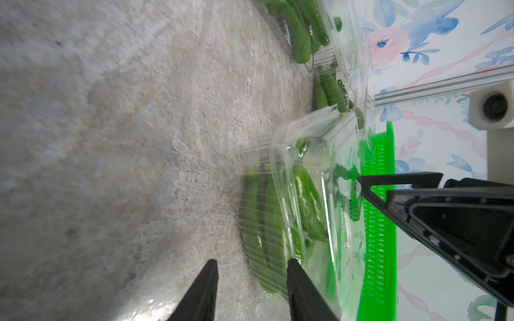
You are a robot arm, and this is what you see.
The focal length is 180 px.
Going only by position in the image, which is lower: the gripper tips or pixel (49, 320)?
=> Pixel (49, 320)
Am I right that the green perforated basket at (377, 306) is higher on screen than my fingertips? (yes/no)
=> No
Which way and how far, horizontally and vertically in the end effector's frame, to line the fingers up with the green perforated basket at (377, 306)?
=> 18.1cm to the right and 20.4cm down
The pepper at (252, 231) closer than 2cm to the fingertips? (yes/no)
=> No
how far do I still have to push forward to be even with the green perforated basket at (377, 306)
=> Approximately 8.2cm
